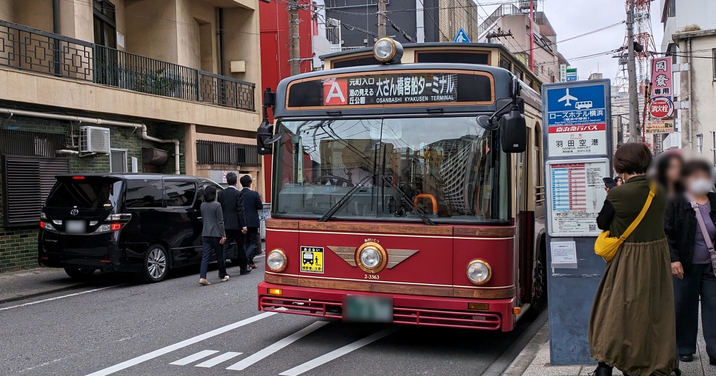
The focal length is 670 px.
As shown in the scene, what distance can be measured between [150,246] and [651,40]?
3797 cm

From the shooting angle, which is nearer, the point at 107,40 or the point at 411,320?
the point at 411,320

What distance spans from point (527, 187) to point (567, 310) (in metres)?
1.84

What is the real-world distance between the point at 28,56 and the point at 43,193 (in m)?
2.95

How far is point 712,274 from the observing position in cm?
543

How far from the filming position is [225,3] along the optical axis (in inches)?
848

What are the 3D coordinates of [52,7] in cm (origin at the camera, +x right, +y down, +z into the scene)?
(-717, -423, 1573)

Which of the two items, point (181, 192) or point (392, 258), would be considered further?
point (181, 192)

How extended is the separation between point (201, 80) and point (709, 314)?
1726 cm

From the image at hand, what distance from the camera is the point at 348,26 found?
35.4m

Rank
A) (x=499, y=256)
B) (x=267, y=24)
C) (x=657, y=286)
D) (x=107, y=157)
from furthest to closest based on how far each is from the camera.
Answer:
(x=267, y=24), (x=107, y=157), (x=499, y=256), (x=657, y=286)

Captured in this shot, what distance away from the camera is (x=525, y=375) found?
5.47 meters

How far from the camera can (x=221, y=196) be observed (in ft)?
39.2

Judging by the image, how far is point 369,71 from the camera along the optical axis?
6645 mm

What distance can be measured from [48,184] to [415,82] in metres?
10.8

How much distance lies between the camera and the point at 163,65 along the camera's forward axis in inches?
746

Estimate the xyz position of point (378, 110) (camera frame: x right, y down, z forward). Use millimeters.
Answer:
(198, -745, 6469)

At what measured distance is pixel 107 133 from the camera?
1577 centimetres

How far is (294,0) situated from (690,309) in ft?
50.5

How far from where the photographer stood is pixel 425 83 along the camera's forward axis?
638 cm

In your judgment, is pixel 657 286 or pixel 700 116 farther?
pixel 700 116

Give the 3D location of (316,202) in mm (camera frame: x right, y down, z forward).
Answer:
(-410, 139, 6645)

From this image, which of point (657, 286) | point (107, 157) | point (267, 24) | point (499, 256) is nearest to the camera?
point (657, 286)
